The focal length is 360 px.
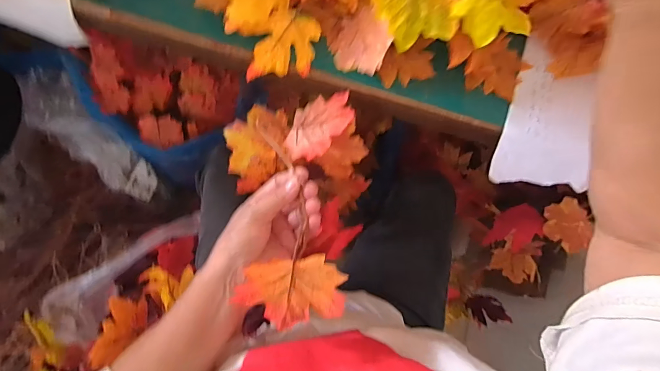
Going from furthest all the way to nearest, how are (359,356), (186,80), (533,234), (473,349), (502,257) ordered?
(473,349)
(186,80)
(502,257)
(533,234)
(359,356)

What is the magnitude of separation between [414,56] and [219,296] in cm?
33.7

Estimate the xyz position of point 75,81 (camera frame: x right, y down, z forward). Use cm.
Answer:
(-58.3, -23.8, 79.8)

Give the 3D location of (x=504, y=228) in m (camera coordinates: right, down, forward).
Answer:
(0.287, 0.070, 0.616)

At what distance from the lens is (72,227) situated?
0.804 m

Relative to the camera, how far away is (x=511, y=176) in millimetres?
436

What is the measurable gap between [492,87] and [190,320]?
1.361 feet

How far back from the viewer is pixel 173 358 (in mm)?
331

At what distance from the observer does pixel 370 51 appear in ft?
1.343

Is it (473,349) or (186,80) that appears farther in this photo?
(473,349)

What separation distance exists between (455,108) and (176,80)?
0.642 metres

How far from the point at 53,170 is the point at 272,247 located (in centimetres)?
94.3

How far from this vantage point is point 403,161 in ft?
2.878

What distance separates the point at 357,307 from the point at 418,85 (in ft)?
0.951

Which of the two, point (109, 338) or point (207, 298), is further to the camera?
point (109, 338)

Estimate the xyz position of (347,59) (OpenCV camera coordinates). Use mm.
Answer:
(20, -147, 420)

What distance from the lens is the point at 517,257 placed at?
0.702 metres

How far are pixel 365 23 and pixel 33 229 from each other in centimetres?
97.7

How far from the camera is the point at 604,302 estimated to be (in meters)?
0.273

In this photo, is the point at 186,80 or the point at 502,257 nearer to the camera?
the point at 502,257

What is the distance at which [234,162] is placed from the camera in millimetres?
440

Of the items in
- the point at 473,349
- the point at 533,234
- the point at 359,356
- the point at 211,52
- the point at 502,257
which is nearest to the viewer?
the point at 359,356

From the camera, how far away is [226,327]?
1.109 ft
